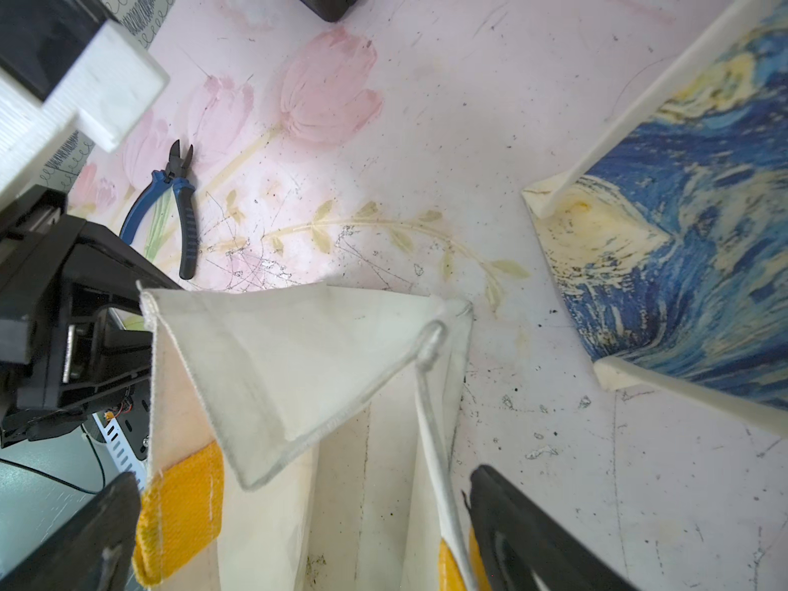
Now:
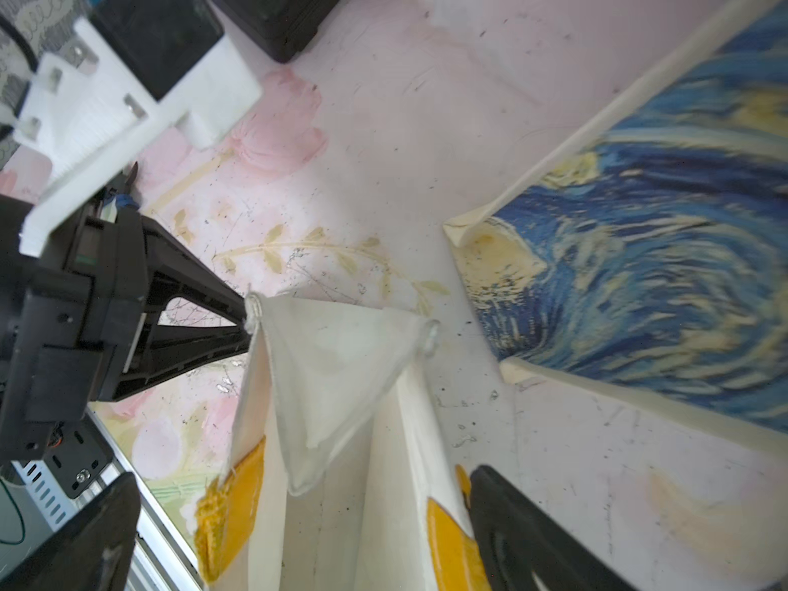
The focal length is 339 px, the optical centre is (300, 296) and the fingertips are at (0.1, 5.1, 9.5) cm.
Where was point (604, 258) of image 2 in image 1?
[765, 222]
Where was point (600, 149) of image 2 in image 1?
[761, 46]
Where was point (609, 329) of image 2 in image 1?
[767, 326]
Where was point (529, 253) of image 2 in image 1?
[641, 221]
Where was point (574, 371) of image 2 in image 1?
[704, 381]
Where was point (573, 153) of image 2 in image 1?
[710, 62]
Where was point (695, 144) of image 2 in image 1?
out of view
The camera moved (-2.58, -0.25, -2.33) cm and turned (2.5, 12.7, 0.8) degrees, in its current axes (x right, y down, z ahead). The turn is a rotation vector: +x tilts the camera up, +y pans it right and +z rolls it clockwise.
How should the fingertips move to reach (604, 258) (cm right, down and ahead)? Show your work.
In image 1: (765, 222)
Lens distortion: small, but non-square pixels can throw off triangulation
Depth by eye ≈ 20.4 cm
Right of the camera ≈ 18.3 cm
Down from the camera ≈ -2.1 cm
Offset = (right, down, depth) - fingertips = (18.3, -2.1, 20.4) - (0.1, 5.1, 9.5) = (18.2, -7.2, 10.9) cm
Between the fingers? no
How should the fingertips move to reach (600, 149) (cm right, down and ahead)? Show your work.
In image 1: (761, 46)
Lens distortion: small
With the camera's turn undone = (761, 46) rotated by (-2.5, -12.7, -0.8) degrees = (584, 113)
Parallax in y = 113 - 149 = -36 px
Pixels from centre = 113 - 296 = -183 px
Depth = (focal length · move down - pixels from centre · move ahead) / parallax = (339 · (-0.25) - (-183) · (-2.33)) / (-36) = (-84.75 - 426.39) / (-36) = -511.14 / (-36) = 14.2 cm
Right of the camera ≈ 12.6 cm
Down from the camera ≈ -5.7 cm
Offset = (right, down, depth) - fingertips = (12.6, -5.7, 14.2) - (0.1, 5.1, 9.5) = (12.5, -10.8, 4.7) cm
Between the fingers? no
